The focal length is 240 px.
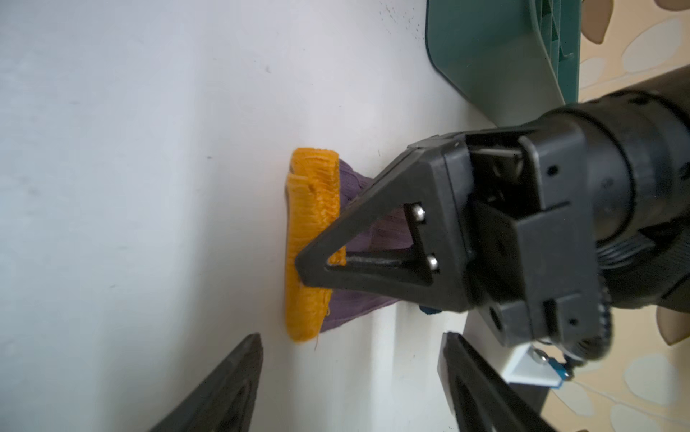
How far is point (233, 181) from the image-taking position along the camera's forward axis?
114 millimetres

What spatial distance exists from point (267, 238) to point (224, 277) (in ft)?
0.08

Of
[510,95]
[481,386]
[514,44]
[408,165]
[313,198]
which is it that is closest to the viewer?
[481,386]

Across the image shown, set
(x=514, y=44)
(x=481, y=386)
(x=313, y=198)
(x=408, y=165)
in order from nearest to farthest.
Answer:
(x=481, y=386), (x=408, y=165), (x=313, y=198), (x=514, y=44)

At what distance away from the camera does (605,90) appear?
48.7 centimetres

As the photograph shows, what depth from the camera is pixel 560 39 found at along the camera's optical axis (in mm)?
379

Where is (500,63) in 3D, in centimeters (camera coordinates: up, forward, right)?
(12.1, 21.4, 13.2)

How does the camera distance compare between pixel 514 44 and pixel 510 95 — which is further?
pixel 510 95

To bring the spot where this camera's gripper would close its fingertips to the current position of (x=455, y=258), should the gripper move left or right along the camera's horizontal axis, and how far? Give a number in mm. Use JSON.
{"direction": "right", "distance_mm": 41}

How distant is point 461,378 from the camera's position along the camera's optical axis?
8.1 centimetres

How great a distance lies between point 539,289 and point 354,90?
0.475 feet

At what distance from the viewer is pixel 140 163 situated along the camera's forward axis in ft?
0.30

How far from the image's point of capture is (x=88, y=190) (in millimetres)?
82

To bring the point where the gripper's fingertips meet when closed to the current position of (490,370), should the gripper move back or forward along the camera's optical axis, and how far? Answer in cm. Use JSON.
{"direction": "back", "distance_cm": 2.1}

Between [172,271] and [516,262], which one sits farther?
[172,271]

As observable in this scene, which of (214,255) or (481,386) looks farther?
(214,255)

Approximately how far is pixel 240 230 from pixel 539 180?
0.12 m

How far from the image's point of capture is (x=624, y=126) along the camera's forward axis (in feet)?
0.28

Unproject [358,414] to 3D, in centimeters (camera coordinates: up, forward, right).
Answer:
(-13.8, 17.6, 0.4)

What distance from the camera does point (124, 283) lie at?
3.51 inches

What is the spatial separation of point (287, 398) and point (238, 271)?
0.08 metres

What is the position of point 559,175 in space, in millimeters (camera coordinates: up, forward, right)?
(9, 65, 55)

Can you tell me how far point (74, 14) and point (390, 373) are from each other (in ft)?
0.83

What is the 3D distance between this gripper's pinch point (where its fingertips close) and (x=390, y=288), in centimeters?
3.0

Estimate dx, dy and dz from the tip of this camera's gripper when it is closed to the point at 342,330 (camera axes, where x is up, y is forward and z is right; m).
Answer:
(-0.025, 0.069, -0.005)

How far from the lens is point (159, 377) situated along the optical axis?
97mm

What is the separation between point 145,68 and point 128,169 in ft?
0.12
